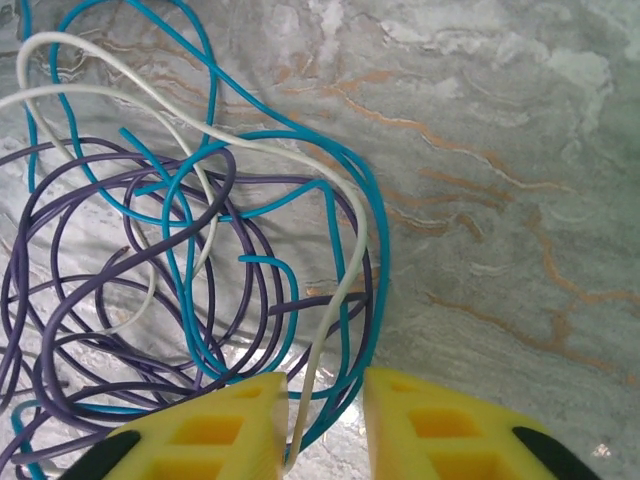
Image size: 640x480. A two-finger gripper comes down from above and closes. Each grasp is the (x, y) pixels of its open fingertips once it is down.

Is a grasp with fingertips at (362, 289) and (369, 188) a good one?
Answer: No

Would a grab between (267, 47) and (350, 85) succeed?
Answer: No

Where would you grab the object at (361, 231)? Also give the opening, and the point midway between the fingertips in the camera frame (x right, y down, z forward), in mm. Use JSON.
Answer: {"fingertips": [[326, 148], [341, 420]], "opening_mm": 74, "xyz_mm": [3, 13, 104]}

